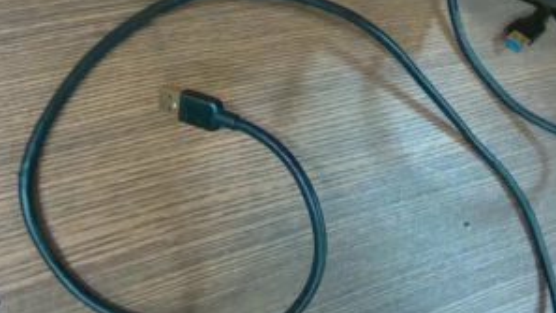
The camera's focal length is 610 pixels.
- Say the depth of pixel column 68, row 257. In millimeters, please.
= 271
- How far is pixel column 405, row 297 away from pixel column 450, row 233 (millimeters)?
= 47
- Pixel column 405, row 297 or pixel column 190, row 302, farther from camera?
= pixel column 405, row 297
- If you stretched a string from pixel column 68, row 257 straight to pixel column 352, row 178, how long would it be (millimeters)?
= 149
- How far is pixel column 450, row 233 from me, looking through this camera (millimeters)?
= 354
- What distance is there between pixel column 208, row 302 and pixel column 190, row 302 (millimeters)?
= 9
